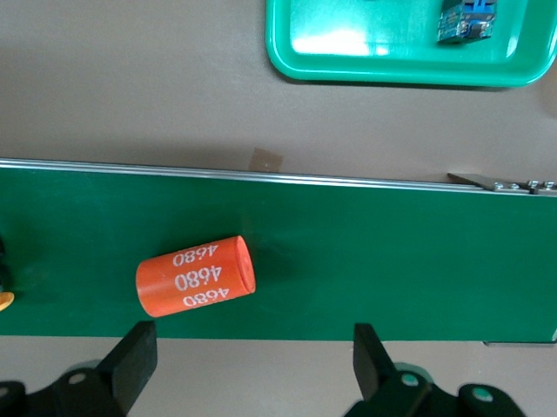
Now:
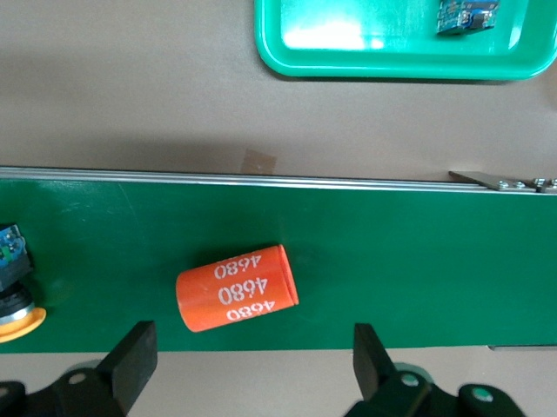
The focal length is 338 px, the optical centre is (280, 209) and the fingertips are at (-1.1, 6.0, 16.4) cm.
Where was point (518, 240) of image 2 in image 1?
[511, 239]
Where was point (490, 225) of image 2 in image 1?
[484, 224]
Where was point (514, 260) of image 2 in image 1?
[507, 258]
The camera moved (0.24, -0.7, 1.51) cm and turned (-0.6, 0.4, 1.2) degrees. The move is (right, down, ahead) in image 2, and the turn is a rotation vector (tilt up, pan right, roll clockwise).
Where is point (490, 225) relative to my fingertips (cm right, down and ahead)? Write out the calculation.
In image 1: (484, 224)
Lens distortion: small
With the camera's turn undone = (484, 224) rotated by (0.6, -0.4, -1.2) degrees = (481, 216)
Shift in x = 481 - 490 = -9 px, too small to triangulate
Depth by eye ≈ 27.5 cm
Right of the camera ≈ 17.3 cm
Down from the camera ≈ 1.3 cm
From the fingertips = (right, down, depth) - fingertips = (17.3, 1.3, 27.5) - (-1.1, 6.0, 16.4) = (18.4, -4.7, 11.1) cm
Would closing now pinch that exact spot? no
